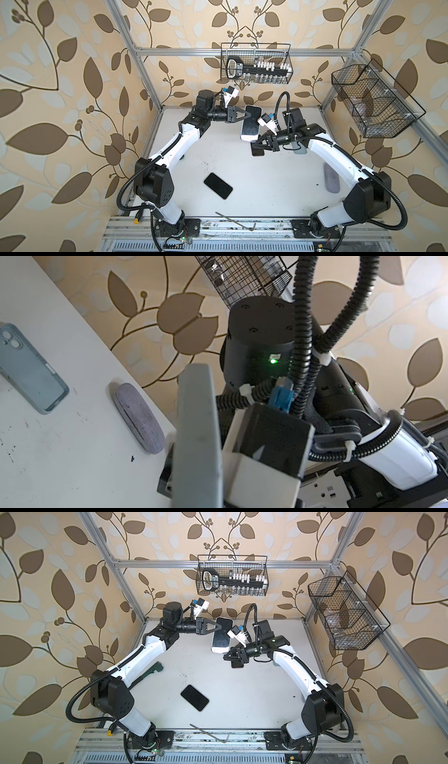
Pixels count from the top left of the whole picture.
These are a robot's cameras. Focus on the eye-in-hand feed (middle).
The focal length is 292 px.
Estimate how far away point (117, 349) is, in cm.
78.1
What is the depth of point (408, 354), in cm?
66.4
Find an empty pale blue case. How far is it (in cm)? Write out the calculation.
Location: (23, 367)
Edges: (6, 379), (36, 349)
Apparent span = sqrt((36 - 6)^2 + (379 - 349)^2) = 42 px
Physical span: about 7.3 cm
Distance = focal length * physical span / apparent span = 292 * 7.3 / 42 = 50.8 cm
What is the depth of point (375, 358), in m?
0.68
